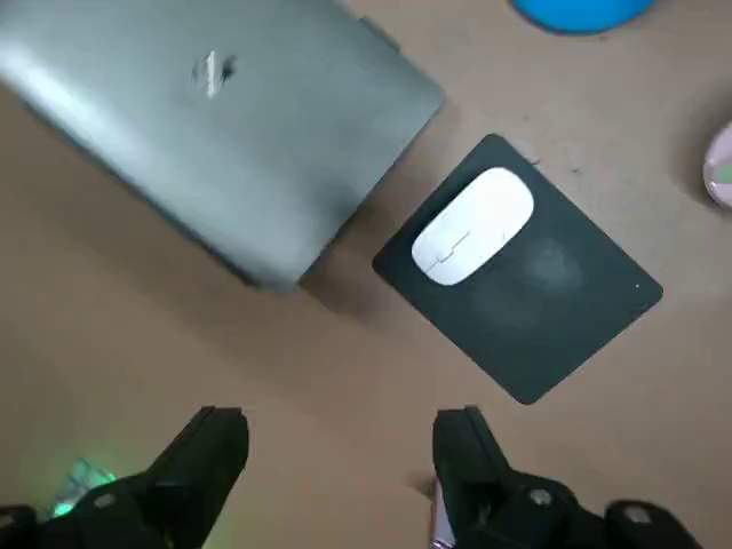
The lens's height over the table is 40.2 cm.
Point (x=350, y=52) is 2.9 cm above the table.
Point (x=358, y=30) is 2.2 cm above the table.
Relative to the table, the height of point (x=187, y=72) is 6.1 cm.
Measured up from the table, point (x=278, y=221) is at 7.5 cm.
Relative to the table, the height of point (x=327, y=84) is 3.9 cm.
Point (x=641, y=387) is 0.0 cm above the table.
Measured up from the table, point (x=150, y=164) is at 8.7 cm.
